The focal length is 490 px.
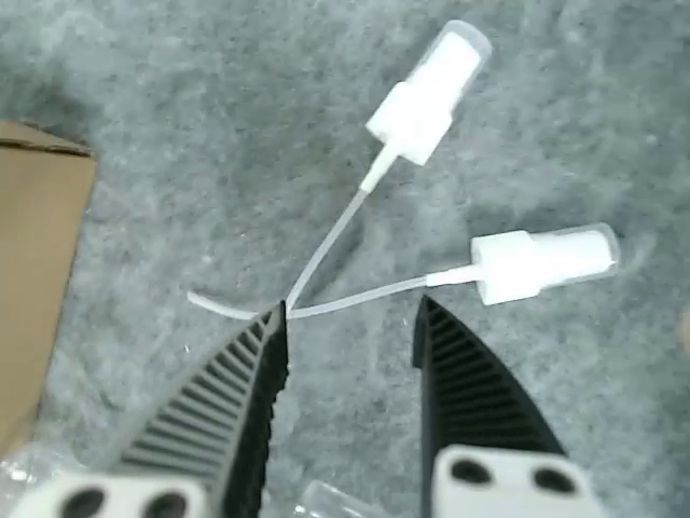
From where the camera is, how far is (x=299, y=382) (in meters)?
0.183

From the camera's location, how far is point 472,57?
156 millimetres

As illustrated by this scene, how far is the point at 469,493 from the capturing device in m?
0.071

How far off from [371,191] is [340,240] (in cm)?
2.0

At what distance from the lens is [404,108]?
0.491 feet

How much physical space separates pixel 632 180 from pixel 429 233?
67 mm

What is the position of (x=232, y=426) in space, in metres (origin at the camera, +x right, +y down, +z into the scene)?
(-0.020, 0.030, 0.089)

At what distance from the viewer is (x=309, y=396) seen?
18.3 cm

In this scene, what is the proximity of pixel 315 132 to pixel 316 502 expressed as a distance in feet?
0.458

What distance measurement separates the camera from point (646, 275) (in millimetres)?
164

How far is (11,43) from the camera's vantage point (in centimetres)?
17.0

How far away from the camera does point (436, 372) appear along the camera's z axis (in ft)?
0.338

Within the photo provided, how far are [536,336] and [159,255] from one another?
139 mm

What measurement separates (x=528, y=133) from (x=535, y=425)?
0.341 feet

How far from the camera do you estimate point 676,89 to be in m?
0.153

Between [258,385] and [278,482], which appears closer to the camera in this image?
[258,385]

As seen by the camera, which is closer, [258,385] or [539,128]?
[258,385]

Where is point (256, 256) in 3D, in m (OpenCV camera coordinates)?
(-0.032, -0.003, 0.177)

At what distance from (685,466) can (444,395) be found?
5.31 inches

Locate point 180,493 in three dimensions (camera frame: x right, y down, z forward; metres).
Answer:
(-0.024, 0.034, 0.072)
